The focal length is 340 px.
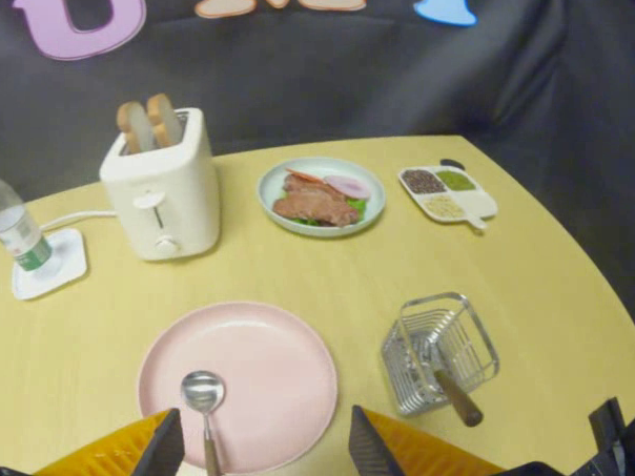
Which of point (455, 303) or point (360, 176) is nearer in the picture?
point (455, 303)

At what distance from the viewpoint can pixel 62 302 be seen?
37.1 cm

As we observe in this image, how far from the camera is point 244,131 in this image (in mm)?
754

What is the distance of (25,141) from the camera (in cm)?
56.6

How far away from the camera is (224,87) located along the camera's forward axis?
666mm

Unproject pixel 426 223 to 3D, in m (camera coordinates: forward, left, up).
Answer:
(0.550, -0.180, 0.031)

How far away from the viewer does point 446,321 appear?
0.34 meters

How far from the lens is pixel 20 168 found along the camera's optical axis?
1.984 feet

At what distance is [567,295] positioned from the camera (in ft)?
1.42

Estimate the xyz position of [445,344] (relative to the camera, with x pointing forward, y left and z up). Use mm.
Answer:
(353, -148, -131)

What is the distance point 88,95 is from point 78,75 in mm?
64

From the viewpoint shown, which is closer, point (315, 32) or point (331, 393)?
point (331, 393)

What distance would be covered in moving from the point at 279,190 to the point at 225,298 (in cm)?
24.5

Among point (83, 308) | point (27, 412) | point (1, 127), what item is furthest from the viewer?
point (1, 127)

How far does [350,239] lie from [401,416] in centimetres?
29.2

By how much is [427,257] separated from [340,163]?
25.9cm

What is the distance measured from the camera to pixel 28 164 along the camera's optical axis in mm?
609
